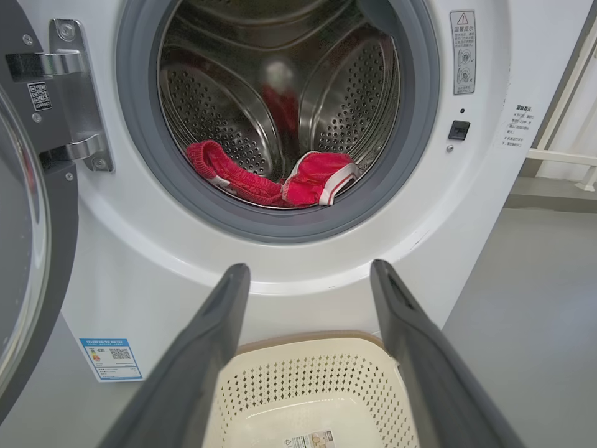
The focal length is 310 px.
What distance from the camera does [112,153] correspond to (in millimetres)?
308

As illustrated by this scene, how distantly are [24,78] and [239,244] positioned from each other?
244 mm

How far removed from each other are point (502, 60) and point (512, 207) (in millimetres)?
1115

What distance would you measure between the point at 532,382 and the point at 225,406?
0.555 metres

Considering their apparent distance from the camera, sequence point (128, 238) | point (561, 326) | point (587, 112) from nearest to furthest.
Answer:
point (128, 238), point (561, 326), point (587, 112)

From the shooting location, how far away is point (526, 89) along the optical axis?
290 millimetres

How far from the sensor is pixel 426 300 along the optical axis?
1.470ft

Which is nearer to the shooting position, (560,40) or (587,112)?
(560,40)

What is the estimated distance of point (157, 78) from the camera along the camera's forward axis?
28.5cm

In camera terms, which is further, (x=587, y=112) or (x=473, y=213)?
(x=587, y=112)

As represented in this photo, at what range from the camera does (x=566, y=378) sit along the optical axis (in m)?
0.544

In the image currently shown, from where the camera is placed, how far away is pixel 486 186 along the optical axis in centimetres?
34.9

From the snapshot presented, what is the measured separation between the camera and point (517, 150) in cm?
32.6

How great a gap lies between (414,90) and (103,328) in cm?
47.7

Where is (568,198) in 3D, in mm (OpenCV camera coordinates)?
(1098, -104, 1140)

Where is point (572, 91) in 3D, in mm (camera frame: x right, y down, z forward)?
(1034, -500, 1034)

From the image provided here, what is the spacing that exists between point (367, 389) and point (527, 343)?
1.329ft

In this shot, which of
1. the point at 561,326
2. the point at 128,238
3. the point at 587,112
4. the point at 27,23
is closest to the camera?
the point at 27,23

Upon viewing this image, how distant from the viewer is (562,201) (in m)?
1.146

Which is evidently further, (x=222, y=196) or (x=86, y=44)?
(x=222, y=196)

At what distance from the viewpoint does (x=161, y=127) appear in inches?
12.24

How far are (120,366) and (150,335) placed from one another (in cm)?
8.7

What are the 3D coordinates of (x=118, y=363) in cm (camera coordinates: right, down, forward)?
(-26.0, 20.3, 45.3)
